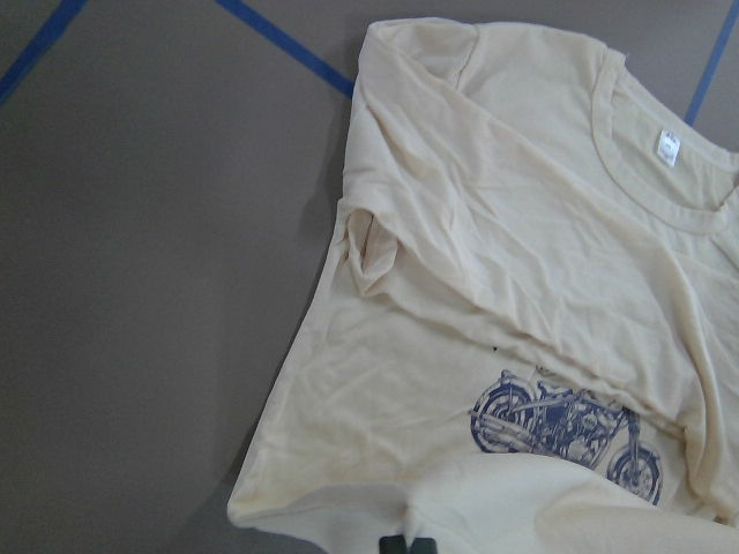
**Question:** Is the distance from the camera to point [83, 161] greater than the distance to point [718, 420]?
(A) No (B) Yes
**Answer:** A

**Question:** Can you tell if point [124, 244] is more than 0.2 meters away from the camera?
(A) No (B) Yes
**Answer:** B

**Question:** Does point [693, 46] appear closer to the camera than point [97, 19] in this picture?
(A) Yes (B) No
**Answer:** B

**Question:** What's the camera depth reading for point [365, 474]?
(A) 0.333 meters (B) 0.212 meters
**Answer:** A

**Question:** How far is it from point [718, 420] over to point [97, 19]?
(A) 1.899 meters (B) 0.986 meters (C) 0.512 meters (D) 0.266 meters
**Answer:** C

